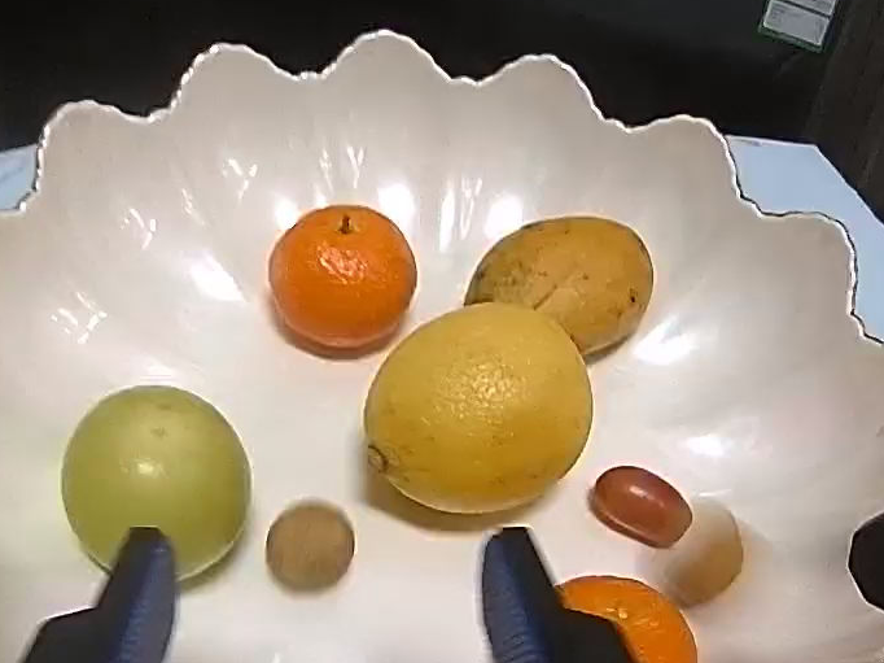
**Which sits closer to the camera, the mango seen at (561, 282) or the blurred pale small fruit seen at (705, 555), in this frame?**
the blurred pale small fruit

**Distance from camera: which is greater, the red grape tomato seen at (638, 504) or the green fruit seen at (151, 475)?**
the red grape tomato

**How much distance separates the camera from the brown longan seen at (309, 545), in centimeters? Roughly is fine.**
19 cm

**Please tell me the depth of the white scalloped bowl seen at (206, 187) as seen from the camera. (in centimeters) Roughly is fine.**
26 cm

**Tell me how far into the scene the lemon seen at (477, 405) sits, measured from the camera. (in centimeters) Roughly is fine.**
19 cm

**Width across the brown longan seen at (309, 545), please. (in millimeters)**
22 mm

